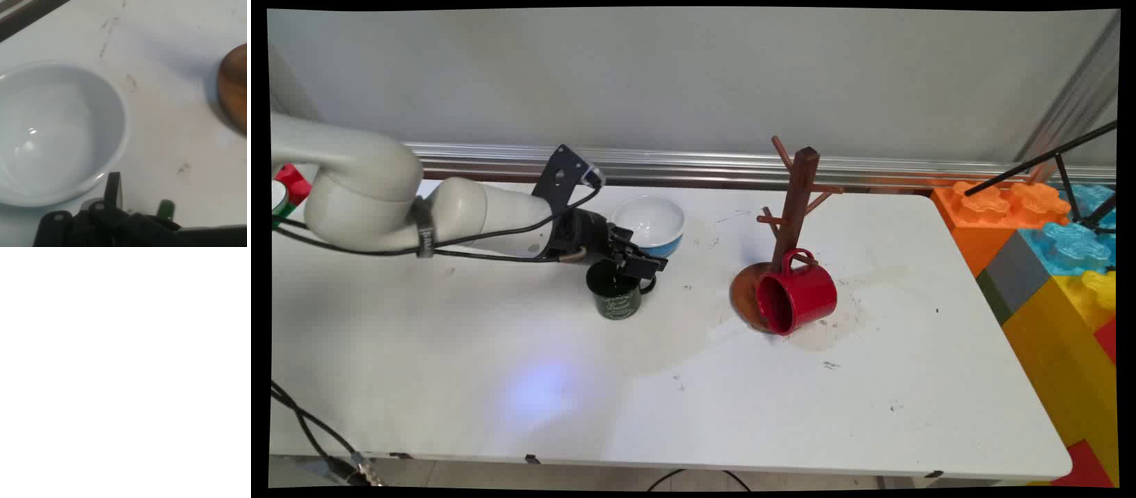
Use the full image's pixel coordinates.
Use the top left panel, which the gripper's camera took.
Comparing the white bowl at (42,133) with the spot at pixel (170,62), the nearer to the camera is the white bowl at (42,133).
The distance from the white bowl at (42,133) to the spot at pixel (170,62) is 18 cm.
The depth of the spot at pixel (38,181) is 31 cm.
In camera coordinates, the spot at pixel (12,153) has a depth of 32 cm.
From the viewpoint of this photo, the spot at pixel (194,124) is 35 cm away.
Seen from the camera, of the spot at pixel (232,196) and the spot at pixel (124,12) the further one is the spot at pixel (124,12).
From where the picture was taken, the spot at pixel (12,152) is about 32 cm away.
